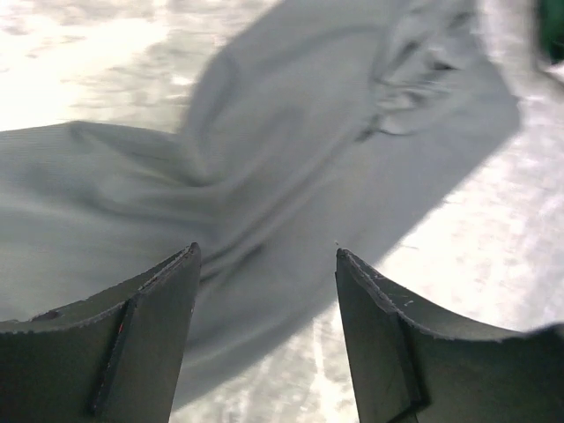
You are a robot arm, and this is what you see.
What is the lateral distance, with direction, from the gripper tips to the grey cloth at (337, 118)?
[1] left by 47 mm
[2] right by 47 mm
2
